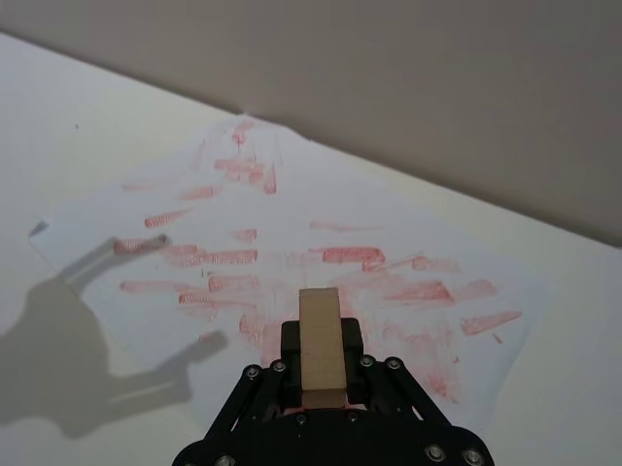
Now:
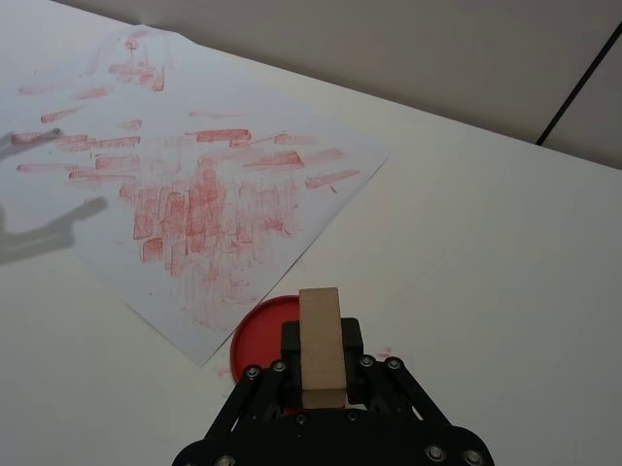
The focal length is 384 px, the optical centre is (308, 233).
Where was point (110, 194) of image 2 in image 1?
[228, 328]
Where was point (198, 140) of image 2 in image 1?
[325, 259]
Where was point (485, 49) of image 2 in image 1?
out of view
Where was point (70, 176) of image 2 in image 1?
[180, 299]
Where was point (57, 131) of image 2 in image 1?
[164, 239]
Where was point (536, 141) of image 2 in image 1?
out of view
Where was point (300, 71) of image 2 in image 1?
[416, 173]
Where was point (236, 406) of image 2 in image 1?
on the gripper
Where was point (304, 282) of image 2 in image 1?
out of view
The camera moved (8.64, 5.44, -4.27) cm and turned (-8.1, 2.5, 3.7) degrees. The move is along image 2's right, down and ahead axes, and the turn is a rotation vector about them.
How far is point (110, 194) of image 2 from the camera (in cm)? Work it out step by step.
Same point in image 1: (228, 328)
Lens distortion: small
Without the rotation = (228, 328) rotated by (8.1, -2.5, -3.7) degrees = (217, 278)
Disparity in x = 217 - 110 = 107 px
Pixels from centre = 217 - 308 = -91 px
Depth = (focal length * move right - pixels from centre * move ahead) / disparity = (384 * 8.64 - (-91) * (-4.27)) / 107 = (3317.76 - 388.57) / 107 = 2929.19 / 107 = 27.4 cm
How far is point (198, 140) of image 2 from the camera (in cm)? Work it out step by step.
Same point in image 1: (325, 259)
Lens distortion: small
Without the rotation = (325, 259) rotated by (8.1, -2.5, -3.7) degrees = (308, 204)
Disparity in x = 308 - 198 = 110 px
Pixels from centre = 308 - 308 = 0 px
Depth = (focal length * move right - pixels from centre * move ahead) / disparity = (384 * 8.64 - 0 * (-4.27)) / 110 = (3317.76 - 0) / 110 = 3317.76 / 110 = 30.2 cm
